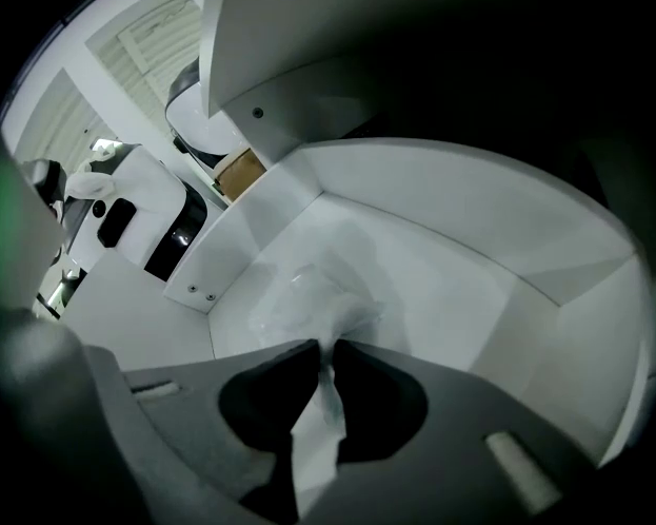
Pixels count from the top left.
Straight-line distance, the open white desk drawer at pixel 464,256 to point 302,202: 232 mm.
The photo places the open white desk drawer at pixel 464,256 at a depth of 119 mm.
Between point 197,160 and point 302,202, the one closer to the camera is point 302,202.
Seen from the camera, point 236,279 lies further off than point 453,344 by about 142 mm.
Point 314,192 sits 252 mm from the camera.
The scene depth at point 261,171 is 300 mm.
